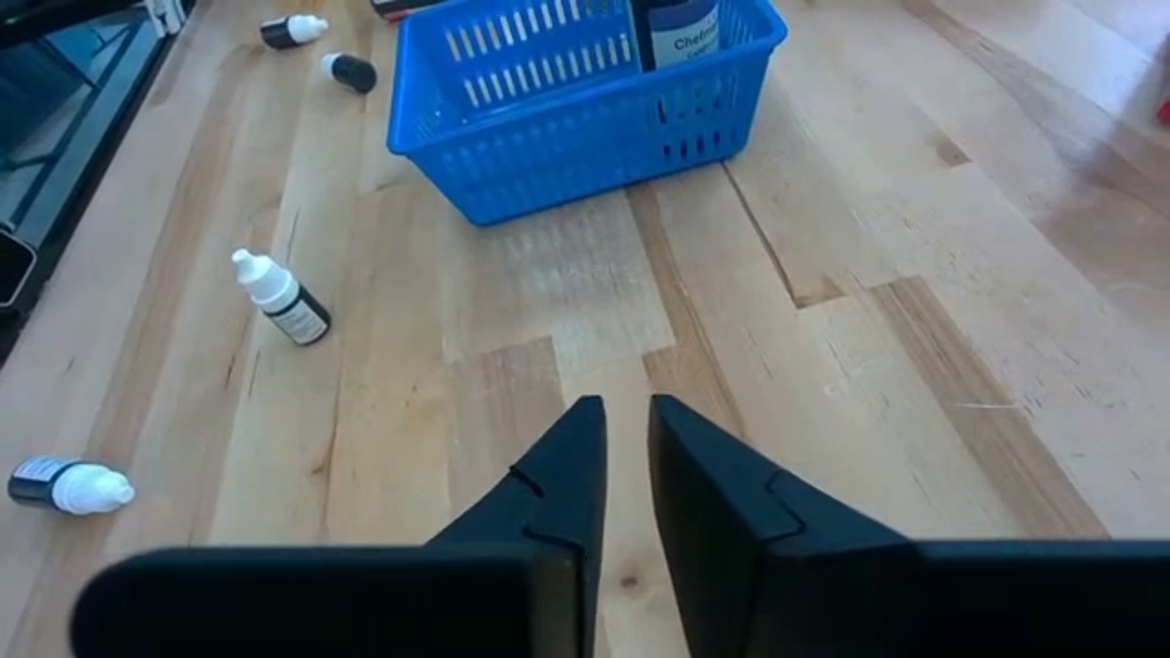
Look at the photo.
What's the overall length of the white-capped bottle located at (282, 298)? Roughly 4.7 centimeters at its longest.
